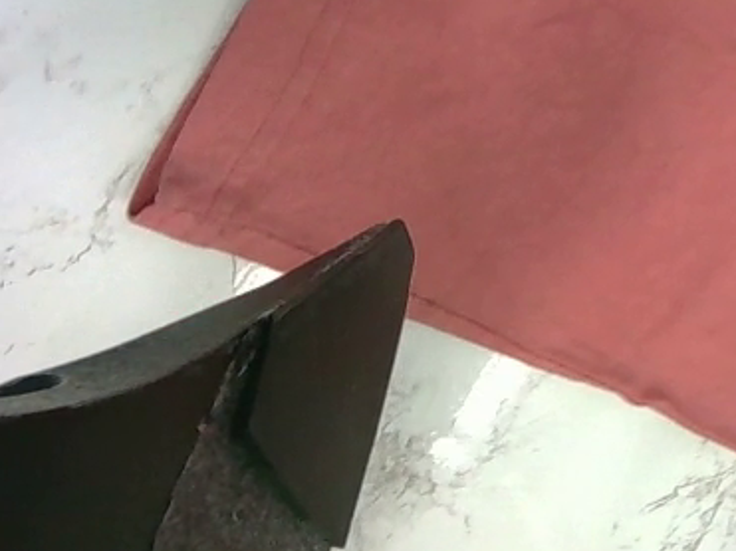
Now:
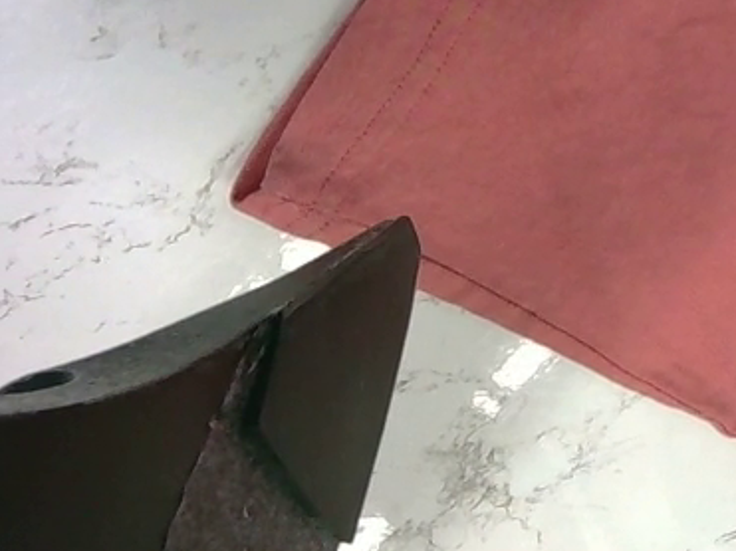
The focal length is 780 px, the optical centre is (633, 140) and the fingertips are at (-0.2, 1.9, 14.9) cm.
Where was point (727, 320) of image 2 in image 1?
[619, 294]
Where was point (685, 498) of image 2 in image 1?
[604, 470]
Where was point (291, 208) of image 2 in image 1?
[185, 218]
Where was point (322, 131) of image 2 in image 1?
[210, 146]
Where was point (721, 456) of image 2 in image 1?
[632, 426]
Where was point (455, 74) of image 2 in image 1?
[330, 84]
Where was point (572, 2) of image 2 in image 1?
[432, 12]
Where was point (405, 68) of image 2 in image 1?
[283, 82]
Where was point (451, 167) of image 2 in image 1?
[337, 170]
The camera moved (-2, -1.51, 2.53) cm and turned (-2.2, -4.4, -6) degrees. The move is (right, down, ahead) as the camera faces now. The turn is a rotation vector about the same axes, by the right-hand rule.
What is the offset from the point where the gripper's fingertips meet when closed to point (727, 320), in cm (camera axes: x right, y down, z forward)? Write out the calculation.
In image 1: (619, 294)
Lens distortion: small
Without the rotation = (619, 294) rotated by (2.2, 4.4, 6) degrees = (664, 264)
Parallax in x = 664 - 727 = -63 px
Pixels from centre = 664 - 633 = 31 px
Depth = (focal length * move right - pixels from centre * move ahead) / parallax = (780 * (-2) - 31 * 2.53) / (-63) = (-1560 - 78.43) / (-63) = -1638.43 / (-63) = 26.0 cm
Right of the camera = (x - centre x) * depth / focal length = (727 - 633) * 26.0 / 780 = 3.1 cm
Down from the camera = (y - centre y) * depth / focal length = (320 - 140) * 26.0 / 780 = 6.0 cm
From the fingertips = (right, down, depth) - fingertips = (3.1, 6.0, 26.0) - (-0.2, 1.9, 14.9) = (3.3, 4.1, 11.1) cm
Between the fingers? no
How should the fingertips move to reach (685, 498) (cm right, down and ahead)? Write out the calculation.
In image 1: (604, 470)
Lens distortion: small
Without the rotation = (604, 470) rotated by (2.2, 4.4, 6) degrees = (632, 433)
Parallax in y = 433 - 498 = -65 px
Pixels from centre = 433 - 140 = 293 px
Depth = (focal length * move down - pixels from centre * move ahead) / parallax = (780 * (-1.51) - 293 * 2.53) / (-65) = (-1177.8 - 741.29) / (-65) = -1919.09 / (-65) = 29.5 cm
Right of the camera ≈ 2.0 cm
Down from the camera ≈ 13.7 cm
From the fingertips = (right, down, depth) - fingertips = (2.0, 13.7, 29.5) - (-0.2, 1.9, 14.9) = (2.2, 11.8, 14.6) cm
Between the fingers? no
